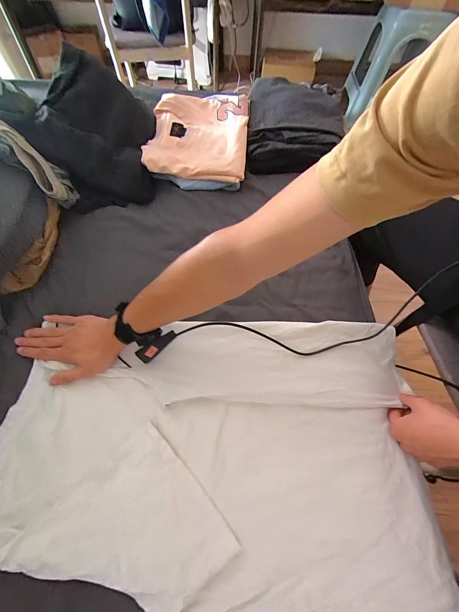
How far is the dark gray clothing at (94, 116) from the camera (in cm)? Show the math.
Opposite edges: (53, 78), (152, 200)
True size ~ 38.5 cm
Size in pixels = sqrt((152 - 53)**2 + (200 - 78)**2) = 157 px
Focal length ~ 260 px
Distance from the camera = focal length * true size / size in pixels = 260 * 38.5 / 157 = 63.8 cm
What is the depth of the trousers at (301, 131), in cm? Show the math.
Opposite edges: (248, 125), (343, 125)
True size ~ 26.9 cm
Size in pixels = 343 - 248 = 95 px
Distance from the camera = focal length * true size / size in pixels = 260 * 26.9 / 95 = 73.6 cm
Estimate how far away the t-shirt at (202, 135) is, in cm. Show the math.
Opposite edges: (142, 149), (246, 149)
True size ~ 28.3 cm
Size in pixels = 246 - 142 = 104 px
Distance from the camera = focal length * true size / size in pixels = 260 * 28.3 / 104 = 70.8 cm
